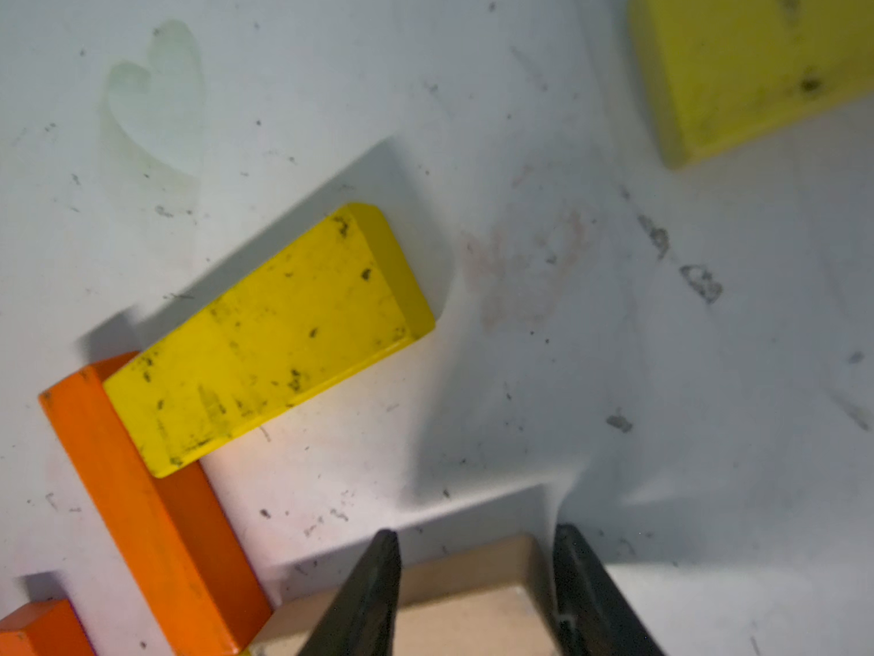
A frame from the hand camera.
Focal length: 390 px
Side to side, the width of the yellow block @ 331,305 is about 2.9cm.
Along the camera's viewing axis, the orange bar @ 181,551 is 11.2cm out.
